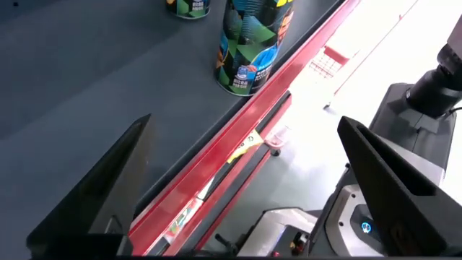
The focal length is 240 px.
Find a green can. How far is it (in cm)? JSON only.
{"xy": [257, 19], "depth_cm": 20.2}
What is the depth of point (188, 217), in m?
0.588
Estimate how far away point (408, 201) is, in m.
0.078
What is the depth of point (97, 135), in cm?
22.9
